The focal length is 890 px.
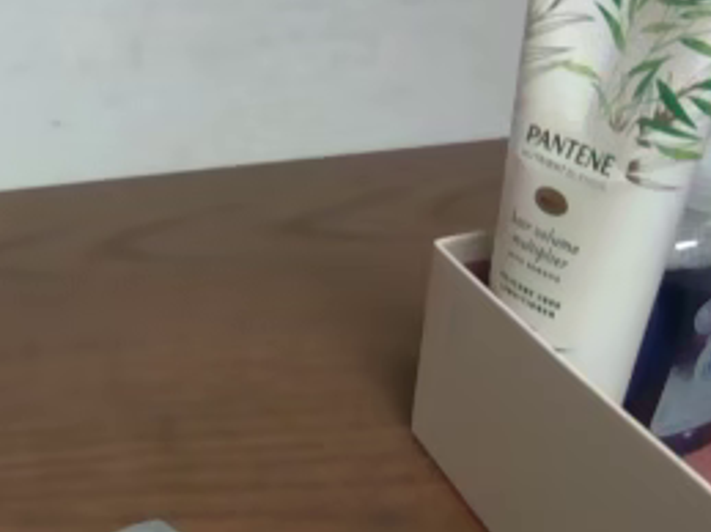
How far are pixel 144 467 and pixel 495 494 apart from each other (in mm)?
138

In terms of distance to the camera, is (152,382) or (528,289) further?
(152,382)

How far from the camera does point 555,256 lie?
0.31m

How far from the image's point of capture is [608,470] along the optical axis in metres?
0.27

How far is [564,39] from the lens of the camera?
0.28 m

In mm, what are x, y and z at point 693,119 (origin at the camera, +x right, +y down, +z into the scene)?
(93, -41, 282)

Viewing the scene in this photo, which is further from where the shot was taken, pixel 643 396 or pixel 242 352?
pixel 242 352

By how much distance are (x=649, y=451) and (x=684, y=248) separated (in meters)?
0.10

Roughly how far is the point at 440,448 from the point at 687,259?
0.372 ft

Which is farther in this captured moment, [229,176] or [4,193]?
[229,176]

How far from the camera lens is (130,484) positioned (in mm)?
351

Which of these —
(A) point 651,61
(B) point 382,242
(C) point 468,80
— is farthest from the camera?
(C) point 468,80

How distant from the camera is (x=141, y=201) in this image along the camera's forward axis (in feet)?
1.92

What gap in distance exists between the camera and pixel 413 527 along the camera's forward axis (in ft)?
1.14

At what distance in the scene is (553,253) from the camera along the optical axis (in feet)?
1.00

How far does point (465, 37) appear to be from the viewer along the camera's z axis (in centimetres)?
65.2

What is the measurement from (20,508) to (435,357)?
17.4cm

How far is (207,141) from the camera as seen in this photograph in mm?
622

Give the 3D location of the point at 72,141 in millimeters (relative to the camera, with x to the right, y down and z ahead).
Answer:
(-192, -86, 587)

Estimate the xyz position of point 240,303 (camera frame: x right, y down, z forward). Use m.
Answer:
(-0.063, 0.020, 0.481)

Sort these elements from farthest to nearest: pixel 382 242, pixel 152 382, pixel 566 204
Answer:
pixel 382 242 > pixel 152 382 > pixel 566 204

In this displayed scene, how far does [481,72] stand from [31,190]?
1.075 feet

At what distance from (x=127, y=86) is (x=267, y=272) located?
0.577ft
